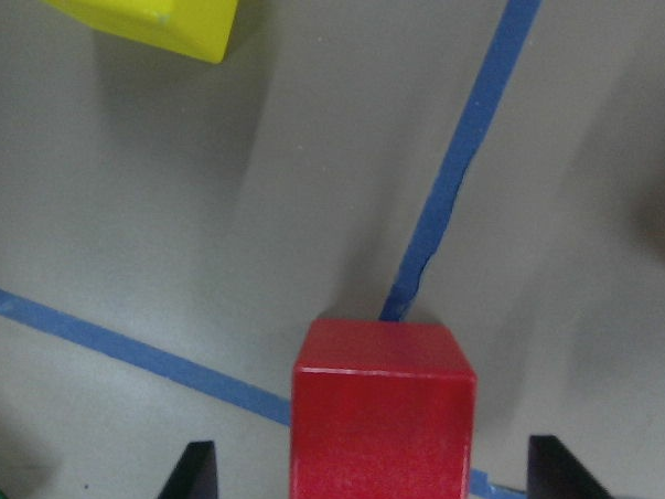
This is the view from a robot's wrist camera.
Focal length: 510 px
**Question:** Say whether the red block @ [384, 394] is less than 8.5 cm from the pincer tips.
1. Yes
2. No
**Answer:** 1

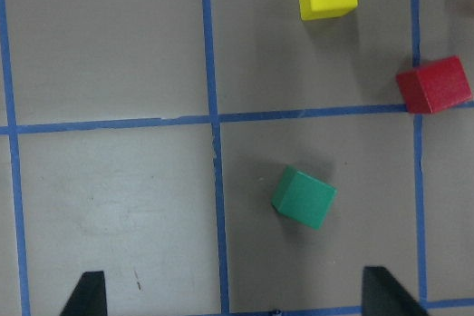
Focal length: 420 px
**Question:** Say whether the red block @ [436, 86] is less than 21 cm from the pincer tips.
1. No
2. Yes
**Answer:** 1

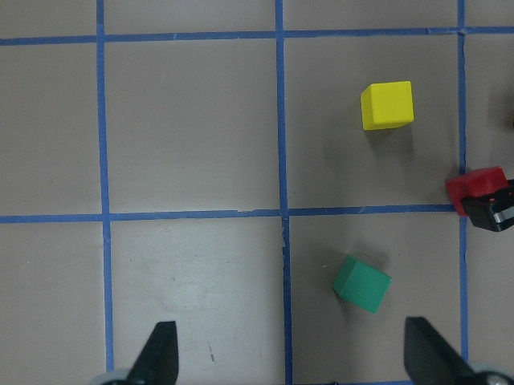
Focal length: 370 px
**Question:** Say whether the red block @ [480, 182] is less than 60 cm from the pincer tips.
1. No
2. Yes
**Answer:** 2

